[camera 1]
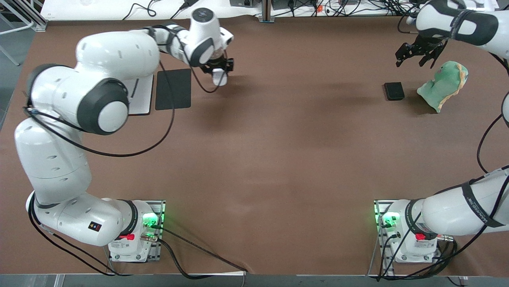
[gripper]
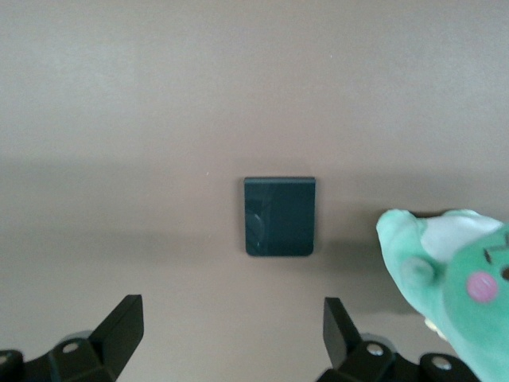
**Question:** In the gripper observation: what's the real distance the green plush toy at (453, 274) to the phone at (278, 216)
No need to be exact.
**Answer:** about 159 mm

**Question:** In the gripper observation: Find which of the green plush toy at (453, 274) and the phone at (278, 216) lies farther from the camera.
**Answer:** the phone

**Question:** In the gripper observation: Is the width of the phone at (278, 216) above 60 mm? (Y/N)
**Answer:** Y

